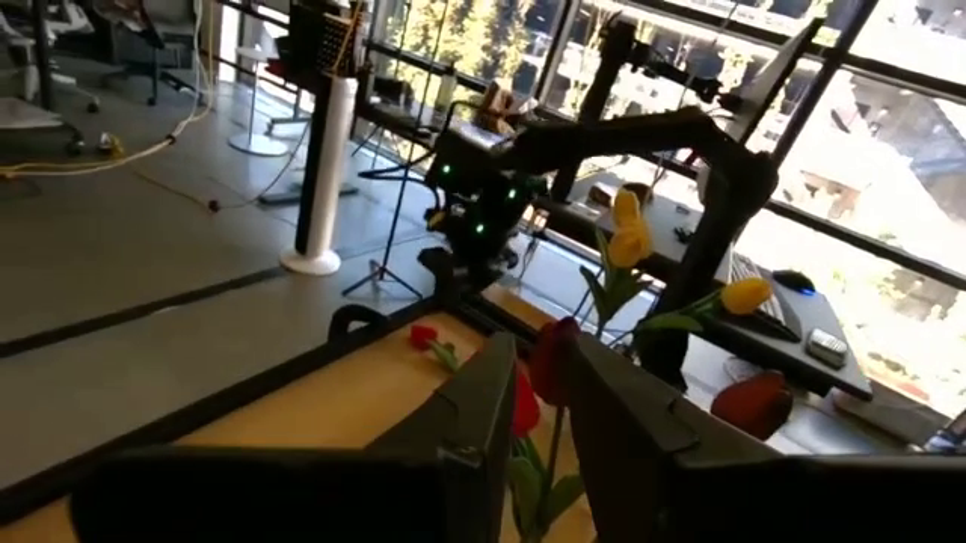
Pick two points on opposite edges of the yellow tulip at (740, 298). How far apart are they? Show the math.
Actual size ≈ 4.4 cm
Edges: (724, 304), (769, 289)
Size in pixels = sqrt((769 - 724)^2 + (304 - 289)^2) = 47 px
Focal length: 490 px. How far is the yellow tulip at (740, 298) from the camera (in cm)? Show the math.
Distance from the camera = focal length * actual size / size in pixels = 490 * 4.4 / 47 = 45.9 cm
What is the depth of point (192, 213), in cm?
253.2
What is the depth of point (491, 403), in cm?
7.3
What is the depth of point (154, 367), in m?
1.627
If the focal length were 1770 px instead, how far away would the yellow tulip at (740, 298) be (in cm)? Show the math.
Distance from the camera = focal length * actual size / size in pixels = 1770 * 4.4 / 47 = 165.7 cm
